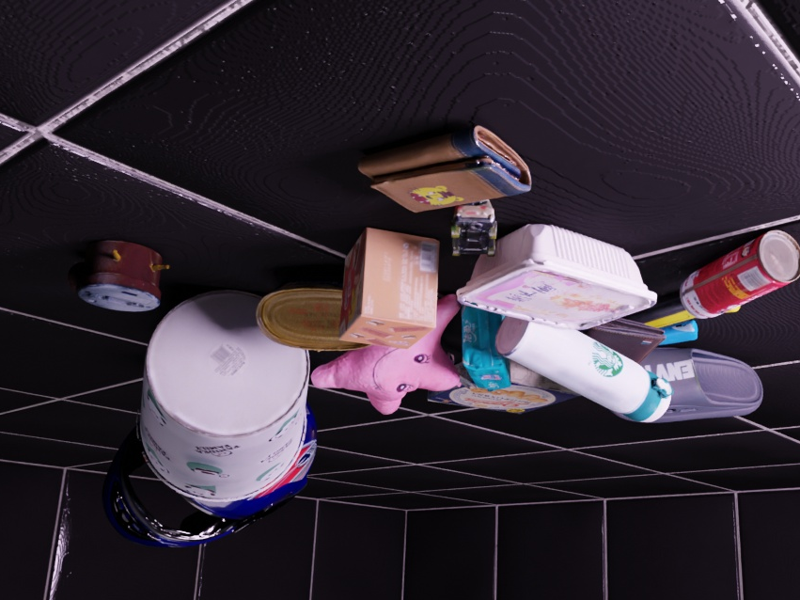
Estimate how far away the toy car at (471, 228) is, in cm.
79.7
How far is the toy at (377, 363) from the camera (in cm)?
104.6
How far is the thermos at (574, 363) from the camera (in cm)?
100.8
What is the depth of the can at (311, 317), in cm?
96.1
